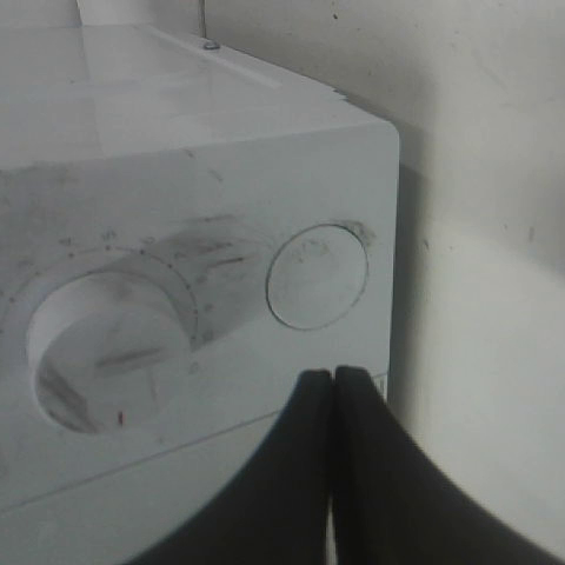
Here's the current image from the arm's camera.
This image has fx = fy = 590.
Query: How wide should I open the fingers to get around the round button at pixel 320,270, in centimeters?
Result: 3.5
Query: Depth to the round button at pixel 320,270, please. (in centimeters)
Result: 18.1
